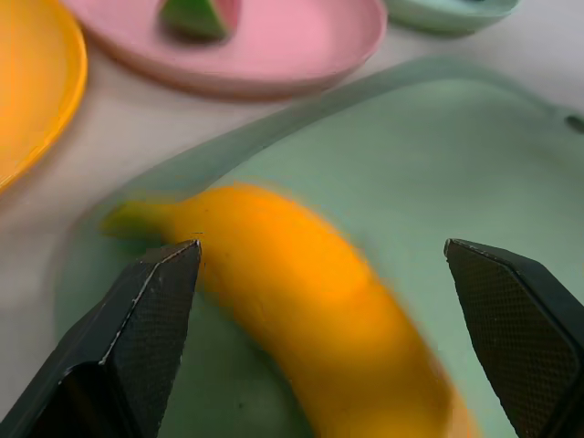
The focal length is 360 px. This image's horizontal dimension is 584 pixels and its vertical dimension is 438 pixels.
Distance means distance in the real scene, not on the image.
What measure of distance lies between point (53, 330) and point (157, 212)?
0.158 ft

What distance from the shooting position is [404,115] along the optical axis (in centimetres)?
21.5

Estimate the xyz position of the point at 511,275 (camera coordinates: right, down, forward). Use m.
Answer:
(0.045, 0.011, 0.072)

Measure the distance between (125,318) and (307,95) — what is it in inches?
6.91

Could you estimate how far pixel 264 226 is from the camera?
113 mm

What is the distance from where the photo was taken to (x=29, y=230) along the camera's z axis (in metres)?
0.127

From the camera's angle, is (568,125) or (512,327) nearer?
(512,327)

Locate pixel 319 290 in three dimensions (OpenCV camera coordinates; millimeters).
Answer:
(8, 20, 104)

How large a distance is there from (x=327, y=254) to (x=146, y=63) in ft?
0.458

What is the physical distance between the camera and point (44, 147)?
13.6 cm

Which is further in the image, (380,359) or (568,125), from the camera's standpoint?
(568,125)

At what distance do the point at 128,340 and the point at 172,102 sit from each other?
146 mm

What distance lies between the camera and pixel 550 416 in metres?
0.061

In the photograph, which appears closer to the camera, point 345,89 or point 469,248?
point 469,248

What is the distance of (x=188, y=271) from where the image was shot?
9.1cm

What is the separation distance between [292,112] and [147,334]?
6.02 inches

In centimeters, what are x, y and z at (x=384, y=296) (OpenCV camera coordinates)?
(2.9, 2.3, 11.1)

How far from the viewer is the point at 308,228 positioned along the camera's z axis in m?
0.117

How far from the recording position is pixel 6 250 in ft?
0.397

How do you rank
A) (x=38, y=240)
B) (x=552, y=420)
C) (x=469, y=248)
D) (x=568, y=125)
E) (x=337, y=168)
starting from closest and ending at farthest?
(x=552, y=420) → (x=469, y=248) → (x=38, y=240) → (x=337, y=168) → (x=568, y=125)

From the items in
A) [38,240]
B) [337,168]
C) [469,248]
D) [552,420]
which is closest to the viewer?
[552,420]

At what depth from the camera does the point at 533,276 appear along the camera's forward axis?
0.071 m

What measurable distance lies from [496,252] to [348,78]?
17.1 centimetres
